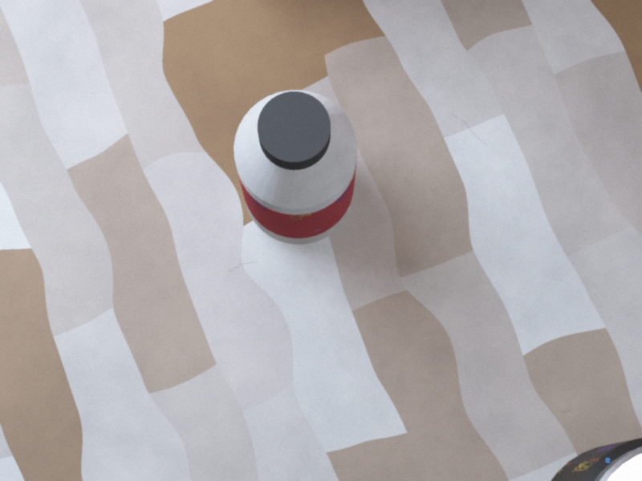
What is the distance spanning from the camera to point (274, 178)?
0.543 m

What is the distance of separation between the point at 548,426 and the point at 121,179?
23.9cm

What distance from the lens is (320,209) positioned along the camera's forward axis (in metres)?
0.565

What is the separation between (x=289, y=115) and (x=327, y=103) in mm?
36

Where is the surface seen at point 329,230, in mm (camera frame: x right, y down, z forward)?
(4, -5, 619)

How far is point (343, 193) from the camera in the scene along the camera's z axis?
567 mm

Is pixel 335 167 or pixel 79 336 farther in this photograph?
pixel 79 336

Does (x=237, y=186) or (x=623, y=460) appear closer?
(x=623, y=460)

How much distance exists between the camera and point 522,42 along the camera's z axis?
2.133ft

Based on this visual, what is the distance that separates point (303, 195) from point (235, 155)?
3.5 cm

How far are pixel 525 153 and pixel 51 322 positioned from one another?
9.65 inches

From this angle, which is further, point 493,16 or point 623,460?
point 493,16

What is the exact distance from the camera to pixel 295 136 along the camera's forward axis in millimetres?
525

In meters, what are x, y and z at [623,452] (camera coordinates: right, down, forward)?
(0.123, 0.086, 0.525)

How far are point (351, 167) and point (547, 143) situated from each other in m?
0.131

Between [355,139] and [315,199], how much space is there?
1.25 inches

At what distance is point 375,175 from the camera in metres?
0.636

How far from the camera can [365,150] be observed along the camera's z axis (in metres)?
0.639

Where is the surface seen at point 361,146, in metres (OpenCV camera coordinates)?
(0.020, -0.047, 0.639)

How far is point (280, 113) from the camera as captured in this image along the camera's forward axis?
1.729ft

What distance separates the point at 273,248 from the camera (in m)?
0.629

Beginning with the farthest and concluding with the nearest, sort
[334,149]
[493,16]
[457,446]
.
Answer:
[493,16]
[457,446]
[334,149]

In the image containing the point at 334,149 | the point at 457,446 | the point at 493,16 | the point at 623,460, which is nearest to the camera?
the point at 623,460
